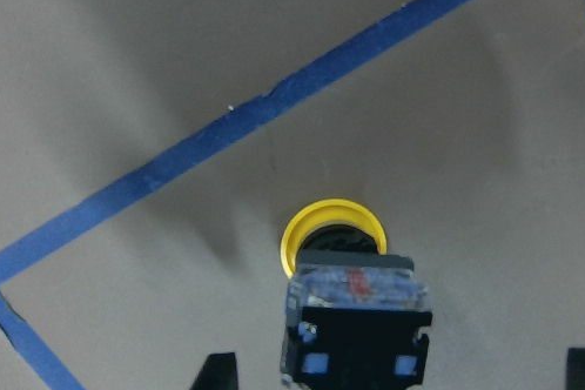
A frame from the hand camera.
remaining fingertip advance to the yellow button at <336, 236>	2.4 cm.
the yellow button at <336, 236> left-right relation to gripper	Left.
the yellow button at <336, 236> offset above or below gripper aim (wrist camera)	3.2 cm up.
